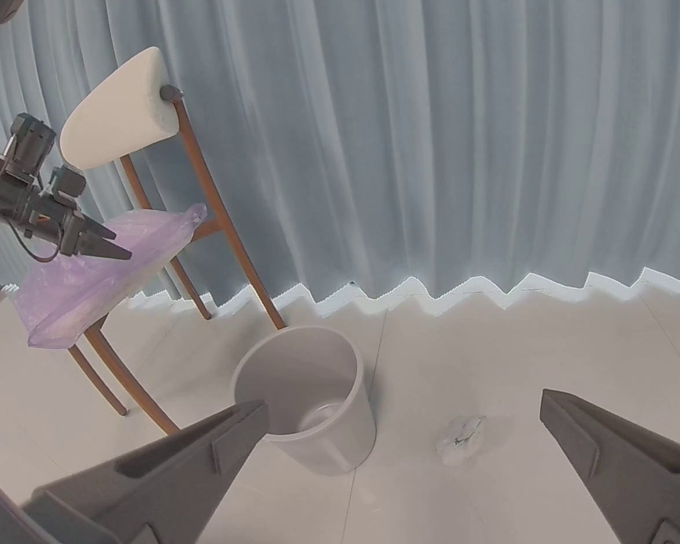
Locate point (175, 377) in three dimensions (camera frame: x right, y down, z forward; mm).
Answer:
(-520, 321, 883)

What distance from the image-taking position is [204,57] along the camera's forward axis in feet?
2.123

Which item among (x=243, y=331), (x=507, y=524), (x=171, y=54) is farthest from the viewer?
(x=243, y=331)

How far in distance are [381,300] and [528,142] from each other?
60.3 centimetres

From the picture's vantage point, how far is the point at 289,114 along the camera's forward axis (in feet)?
2.209

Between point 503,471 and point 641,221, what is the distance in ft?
2.470

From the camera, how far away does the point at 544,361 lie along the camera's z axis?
0.600 meters

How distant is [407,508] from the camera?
443 millimetres

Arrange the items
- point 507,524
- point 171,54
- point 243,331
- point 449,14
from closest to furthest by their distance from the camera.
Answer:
point 507,524
point 449,14
point 171,54
point 243,331

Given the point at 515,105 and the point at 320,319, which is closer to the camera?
the point at 515,105

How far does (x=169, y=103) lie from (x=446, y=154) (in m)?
0.643

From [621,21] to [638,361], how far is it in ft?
2.650

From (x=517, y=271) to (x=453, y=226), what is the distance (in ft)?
0.793

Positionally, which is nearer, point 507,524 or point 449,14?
point 507,524

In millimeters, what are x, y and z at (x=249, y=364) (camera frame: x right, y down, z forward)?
(-180, 179, 585)

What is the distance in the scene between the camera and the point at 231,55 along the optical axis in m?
0.634

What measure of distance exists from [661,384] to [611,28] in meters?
0.831

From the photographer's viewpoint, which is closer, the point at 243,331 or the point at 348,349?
the point at 348,349

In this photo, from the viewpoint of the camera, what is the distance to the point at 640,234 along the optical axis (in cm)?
58.3

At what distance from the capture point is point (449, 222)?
2.476ft

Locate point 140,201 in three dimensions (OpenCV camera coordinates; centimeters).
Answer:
(-60.1, -19.8, 82.7)

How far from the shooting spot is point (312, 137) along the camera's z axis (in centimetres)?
69.6

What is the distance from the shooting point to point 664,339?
50.7 cm
